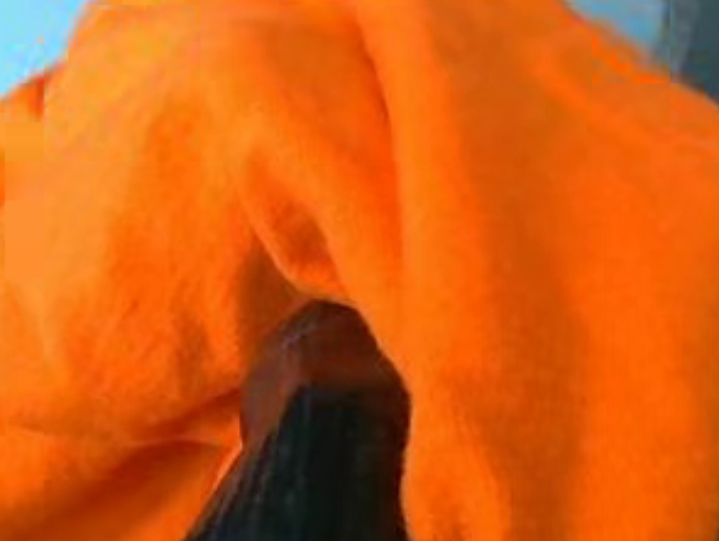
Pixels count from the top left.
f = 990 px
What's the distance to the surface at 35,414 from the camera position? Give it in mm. 99 mm.
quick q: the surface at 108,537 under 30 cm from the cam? Yes.
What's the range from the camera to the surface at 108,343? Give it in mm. 91 mm.
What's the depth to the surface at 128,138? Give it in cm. 8.9 cm.
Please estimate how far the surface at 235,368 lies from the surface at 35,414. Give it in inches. 1.0 in.
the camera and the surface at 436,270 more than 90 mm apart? No.
